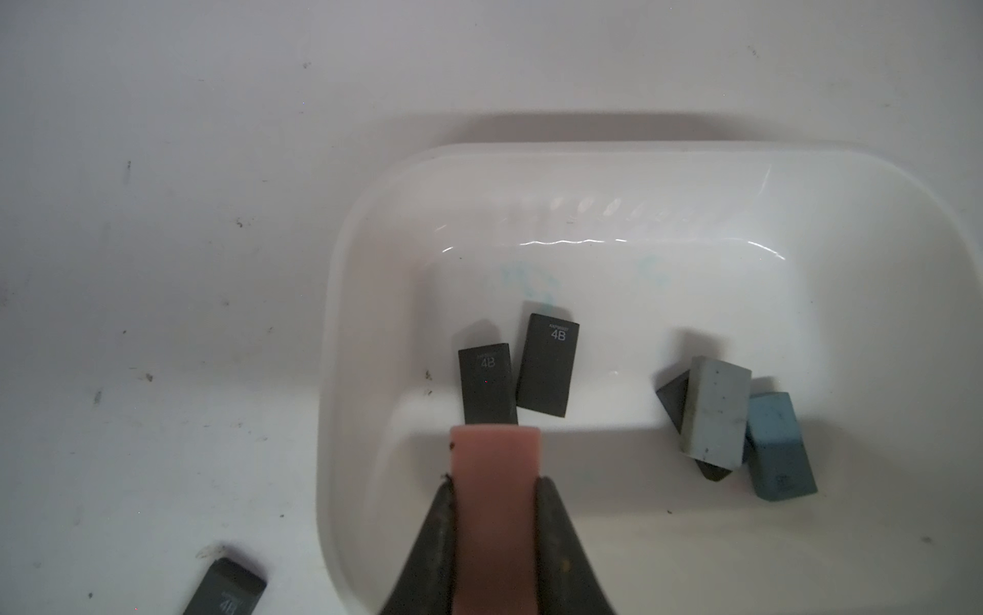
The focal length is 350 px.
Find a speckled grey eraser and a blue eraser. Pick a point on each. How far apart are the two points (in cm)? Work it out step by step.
Speckled grey eraser: pixel (714, 415), depth ≈ 15.9 cm
Blue eraser: pixel (780, 468), depth ≈ 16.5 cm
Offset across the image ≈ 4.4 cm
Depth offset = 16.5 - 15.9 = 0.6 cm
Total distance = √(offset across the image² + depth offset²) = √(4.4² + 0.6²) = 4.4 cm
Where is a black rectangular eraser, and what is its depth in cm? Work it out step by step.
Pixel: (486, 362)
Edge pixels: (461, 388), (512, 383)
Apparent span = √((512 - 461)² + (388 - 383)²) = 51 px
Physical span ≈ 2.5 cm
Distance from the camera = focal length × physical span / apparent span = 350 × 2.5 / 51 = 17.2 cm
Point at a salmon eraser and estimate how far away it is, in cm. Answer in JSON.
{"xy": [493, 451], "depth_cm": 9.2}
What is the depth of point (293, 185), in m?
0.199
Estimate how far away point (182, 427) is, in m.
0.172
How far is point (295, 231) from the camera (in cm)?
19.4
